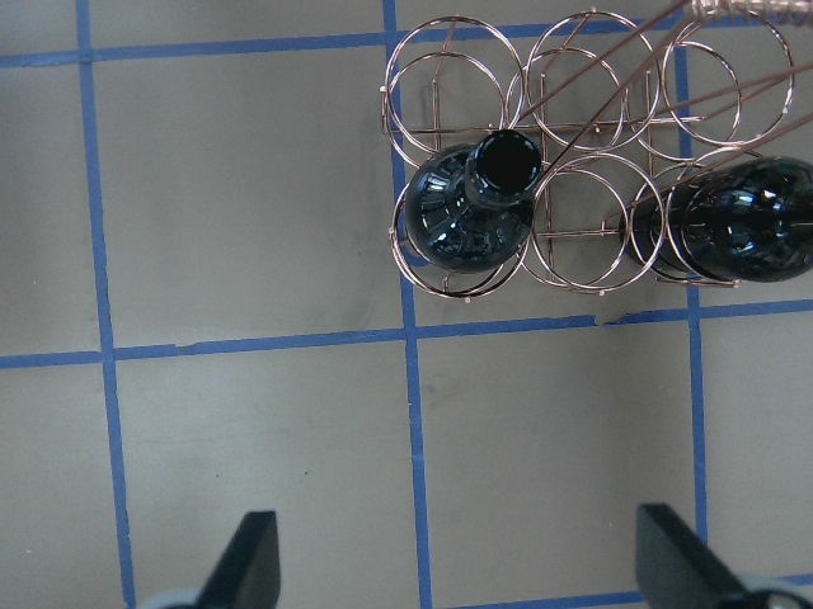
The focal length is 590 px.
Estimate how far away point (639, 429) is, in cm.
49.0
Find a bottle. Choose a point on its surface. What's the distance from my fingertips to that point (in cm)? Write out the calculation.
Where the fingertips would meet: at (453, 521), depth ≈ 16.0 cm
Bottle: at (496, 178), depth ≈ 22.5 cm
Ahead = object depth - fingertip depth = 22.5 - 16.0 = 6.5 cm
Right of the fingertips ≈ 2.0 cm
Down from the fingertips ≈ -10.7 cm
Straight-line distance = sqrt(ahead^2 + right^2 + down^2) = sqrt(6.5^2 + 2.0^2 + (-10.7)^2) = 12.7 cm
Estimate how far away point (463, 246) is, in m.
0.314
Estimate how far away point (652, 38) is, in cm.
47.8
